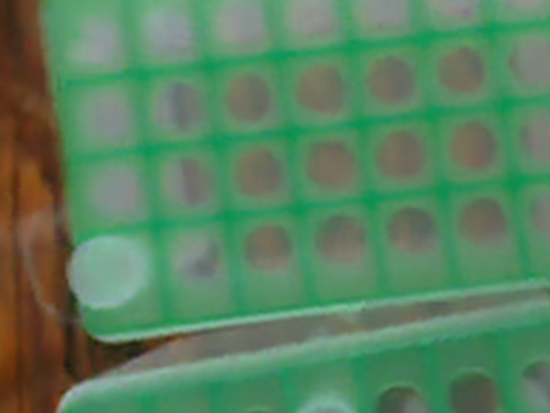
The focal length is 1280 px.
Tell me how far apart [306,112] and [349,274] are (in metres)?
0.038

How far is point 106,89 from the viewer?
301 millimetres

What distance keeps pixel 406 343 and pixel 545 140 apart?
5.6 centimetres

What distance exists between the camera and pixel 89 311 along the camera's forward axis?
0.991 ft

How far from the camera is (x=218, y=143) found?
11.73 inches

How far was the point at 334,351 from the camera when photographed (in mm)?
294

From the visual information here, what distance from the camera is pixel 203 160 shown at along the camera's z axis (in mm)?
298

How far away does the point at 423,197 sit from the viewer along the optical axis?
292mm

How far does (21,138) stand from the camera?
1.451 ft

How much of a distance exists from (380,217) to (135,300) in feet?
0.192

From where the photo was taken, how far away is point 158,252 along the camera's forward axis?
29.9 centimetres

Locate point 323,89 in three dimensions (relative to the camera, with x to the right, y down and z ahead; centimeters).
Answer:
(1.1, -2.7, 29.5)

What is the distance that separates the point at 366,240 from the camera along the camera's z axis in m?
0.294

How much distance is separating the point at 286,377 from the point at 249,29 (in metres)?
0.080

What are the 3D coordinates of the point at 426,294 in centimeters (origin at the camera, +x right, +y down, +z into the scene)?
(3.4, 2.0, 29.2)

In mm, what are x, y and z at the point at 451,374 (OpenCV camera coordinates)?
(40, 38, 290)

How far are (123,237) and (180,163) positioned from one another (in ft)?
0.069
